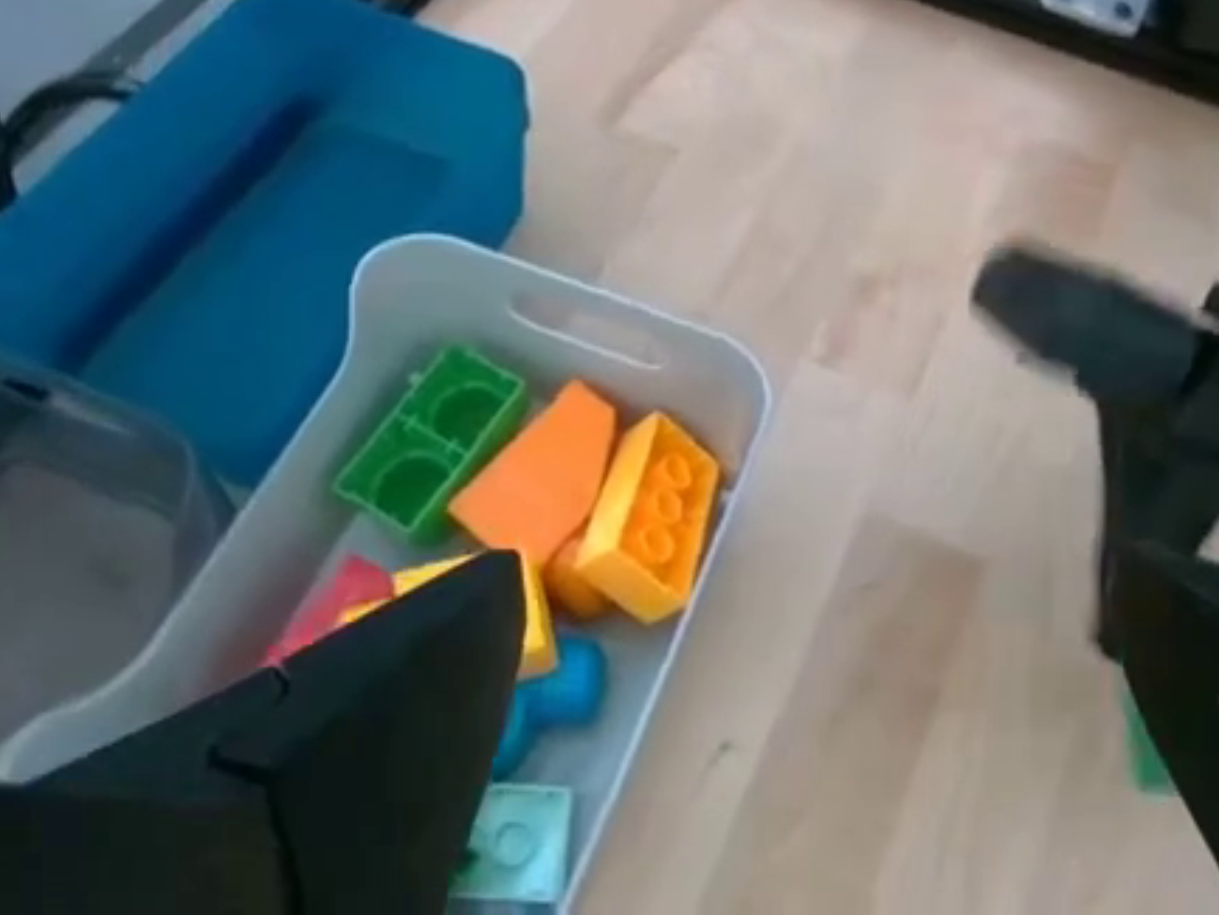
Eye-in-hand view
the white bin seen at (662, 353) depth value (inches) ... 11
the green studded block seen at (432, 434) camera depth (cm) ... 30
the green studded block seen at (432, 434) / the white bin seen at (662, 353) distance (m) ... 0.08
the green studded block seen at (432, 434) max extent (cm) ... 6
